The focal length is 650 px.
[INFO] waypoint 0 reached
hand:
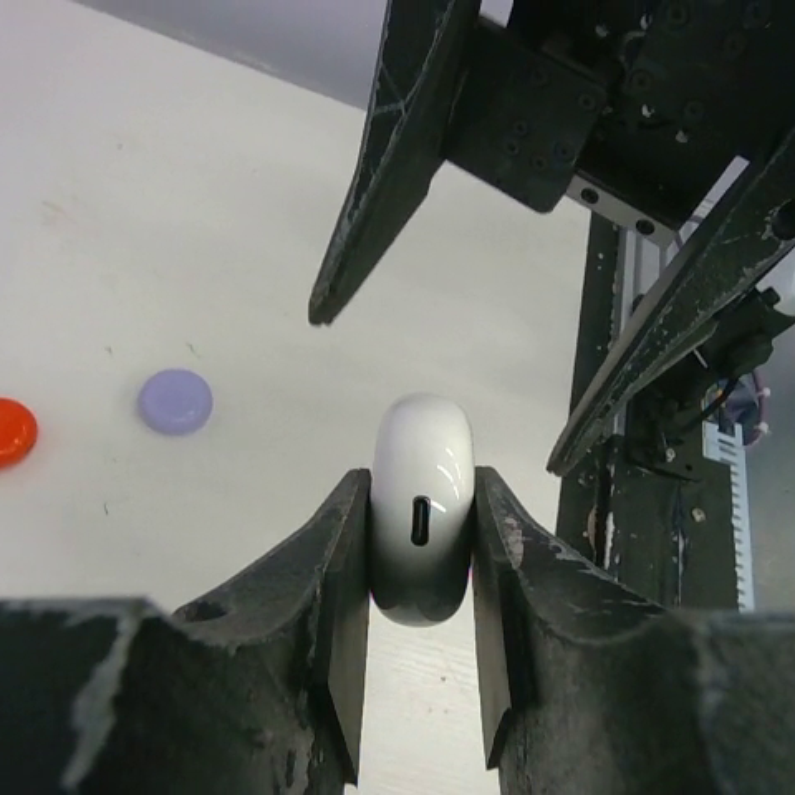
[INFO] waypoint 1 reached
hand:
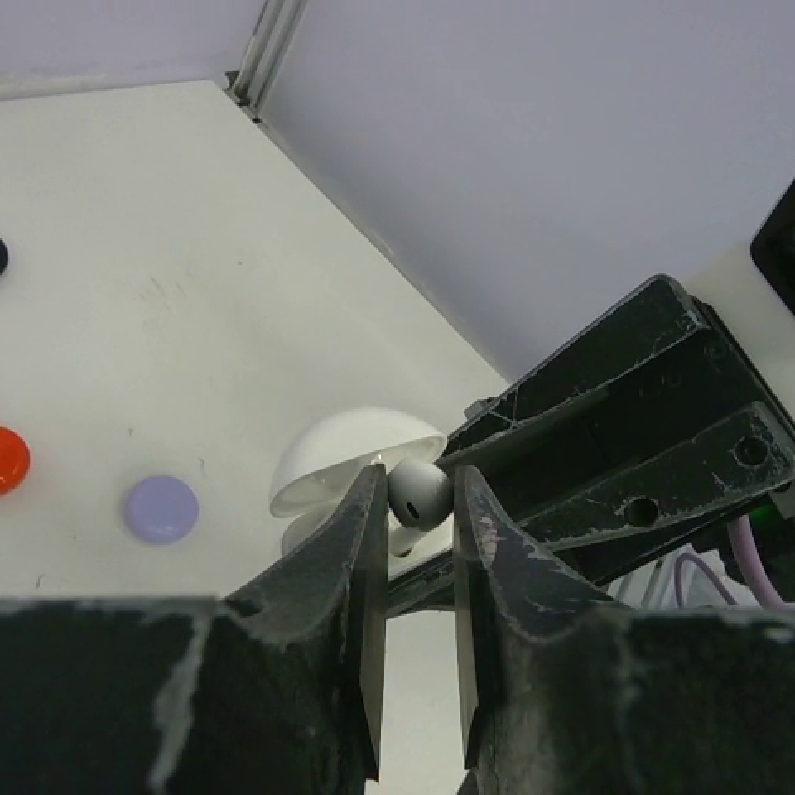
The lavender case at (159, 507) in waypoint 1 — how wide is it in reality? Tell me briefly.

About 4.9 centimetres.

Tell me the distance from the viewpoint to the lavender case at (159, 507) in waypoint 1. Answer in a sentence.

That's 45.0 centimetres.

